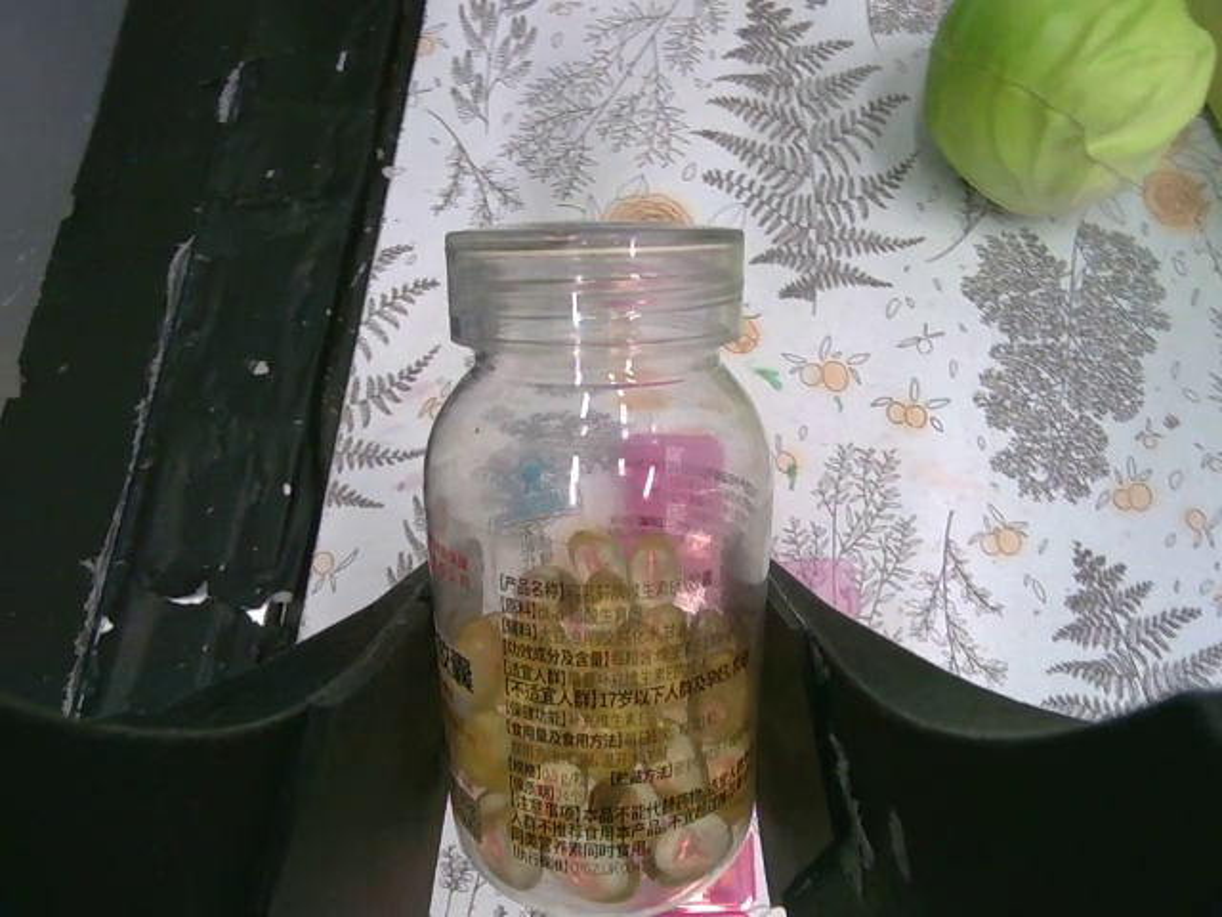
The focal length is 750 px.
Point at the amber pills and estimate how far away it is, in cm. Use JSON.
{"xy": [611, 765], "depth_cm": 9.7}
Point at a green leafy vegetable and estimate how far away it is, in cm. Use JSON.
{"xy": [1070, 86], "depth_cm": 25.0}
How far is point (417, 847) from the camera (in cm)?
10.5
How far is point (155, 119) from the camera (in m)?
0.324
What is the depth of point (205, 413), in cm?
29.8
